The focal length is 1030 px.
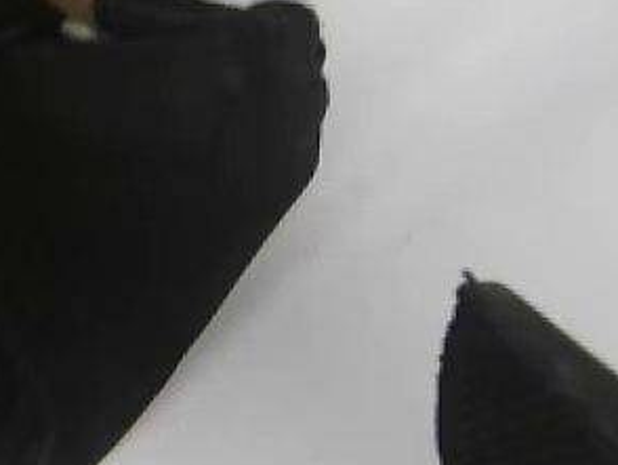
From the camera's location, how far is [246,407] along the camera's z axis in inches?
13.41

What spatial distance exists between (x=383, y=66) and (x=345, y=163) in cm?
3.8

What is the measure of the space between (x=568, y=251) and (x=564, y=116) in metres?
0.05

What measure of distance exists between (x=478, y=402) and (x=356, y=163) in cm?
24.9

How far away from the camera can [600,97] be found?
0.38 m

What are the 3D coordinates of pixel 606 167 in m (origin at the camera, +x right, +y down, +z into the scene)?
(0.102, -0.023, 0.373)

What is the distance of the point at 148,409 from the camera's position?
336 millimetres

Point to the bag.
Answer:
[64, 173]

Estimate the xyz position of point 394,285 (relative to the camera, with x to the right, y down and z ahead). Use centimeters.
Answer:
(2.8, 1.7, 35.4)

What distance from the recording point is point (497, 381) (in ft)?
0.35

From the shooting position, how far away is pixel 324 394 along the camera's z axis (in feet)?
1.13

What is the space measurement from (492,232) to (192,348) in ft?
0.36

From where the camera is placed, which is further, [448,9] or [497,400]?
[448,9]

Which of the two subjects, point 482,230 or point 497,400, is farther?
point 482,230

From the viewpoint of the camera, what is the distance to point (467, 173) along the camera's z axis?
0.36 m

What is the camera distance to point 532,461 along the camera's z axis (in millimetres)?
101

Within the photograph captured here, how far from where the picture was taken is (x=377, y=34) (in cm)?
36.6
